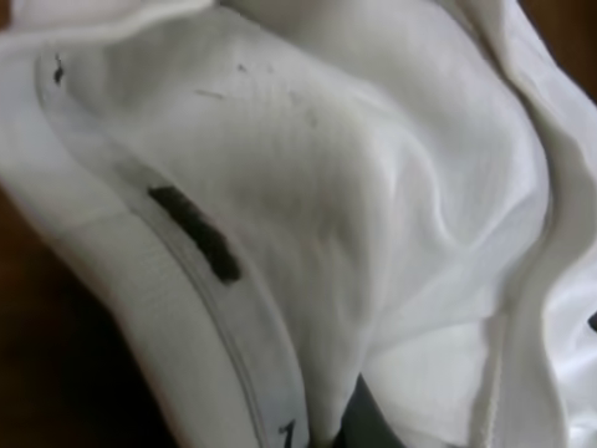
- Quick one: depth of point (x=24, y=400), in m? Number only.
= 0.071
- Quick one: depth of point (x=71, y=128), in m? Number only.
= 0.074
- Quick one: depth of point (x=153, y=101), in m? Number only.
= 0.084
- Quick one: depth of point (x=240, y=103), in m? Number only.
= 0.097
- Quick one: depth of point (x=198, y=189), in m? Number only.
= 0.093
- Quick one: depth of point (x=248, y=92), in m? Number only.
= 0.099
